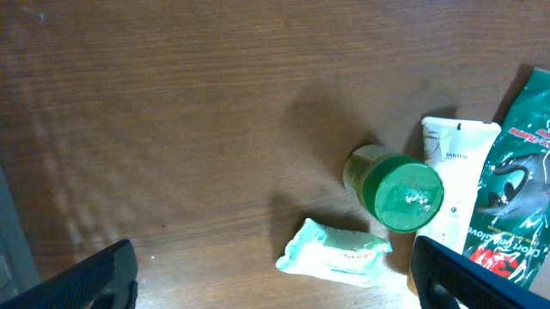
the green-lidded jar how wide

2.4 inches wide.

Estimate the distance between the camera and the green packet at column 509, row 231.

I'd say 13.4 inches.

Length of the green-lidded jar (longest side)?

I'd put the green-lidded jar at 3.9 inches.

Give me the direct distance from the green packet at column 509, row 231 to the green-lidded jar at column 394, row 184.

Close to 8.8 inches.

